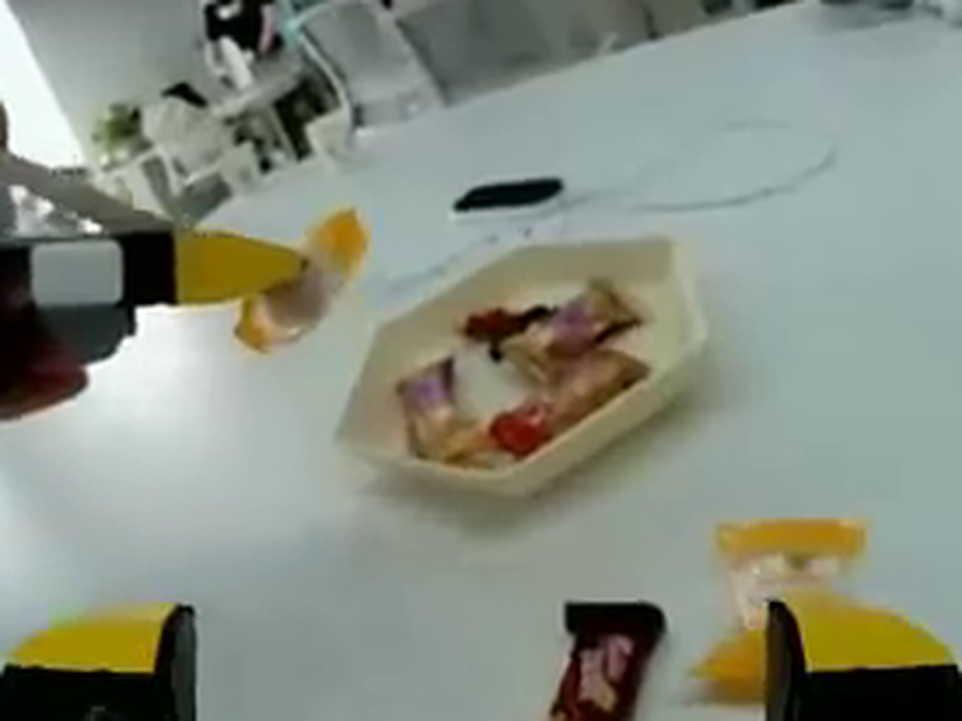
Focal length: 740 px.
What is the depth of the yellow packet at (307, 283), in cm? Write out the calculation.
Real span ≈ 6.2 cm
Endpoints: (249, 345), (362, 226)
Span in pixels = √((362 - 249)² + (345 - 226)²) = 164 px
Depth = focal length × real span / span in pixels = 740 × 6.2 / 164 = 28.0 cm
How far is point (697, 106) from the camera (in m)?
0.711
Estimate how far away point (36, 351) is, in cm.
24.4
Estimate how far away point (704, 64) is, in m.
0.843
